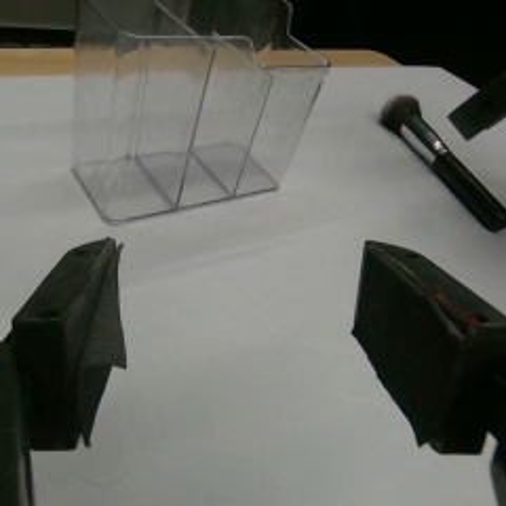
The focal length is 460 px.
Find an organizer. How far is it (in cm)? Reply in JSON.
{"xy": [199, 79], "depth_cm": 20.8}
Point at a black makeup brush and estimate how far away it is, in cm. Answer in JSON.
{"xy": [399, 112], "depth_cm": 40.1}
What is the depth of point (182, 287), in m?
0.23
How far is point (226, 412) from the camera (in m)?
0.18
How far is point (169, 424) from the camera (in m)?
0.17
